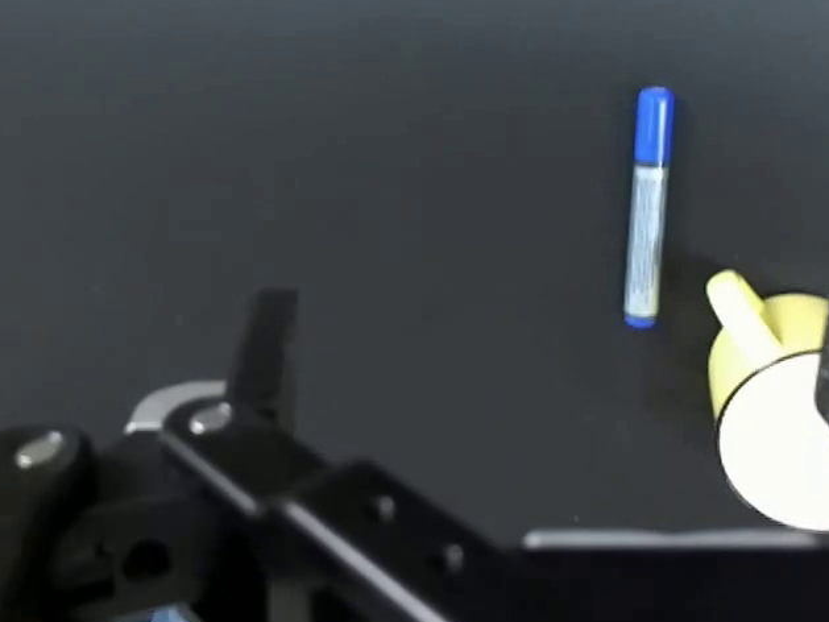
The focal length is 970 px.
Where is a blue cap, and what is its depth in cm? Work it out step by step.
Pixel: (651, 145)
Endpoints: (650, 164), (656, 88)
Span in pixels = sqrt((656 - 650)^2 + (164 - 88)^2) = 76 px
Actual span: about 3.9 cm
Depth = focal length * actual span / span in pixels = 970 * 3.9 / 76 = 49.8 cm
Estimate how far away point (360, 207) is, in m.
0.553
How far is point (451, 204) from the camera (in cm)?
54.1
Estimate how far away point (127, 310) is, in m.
0.608
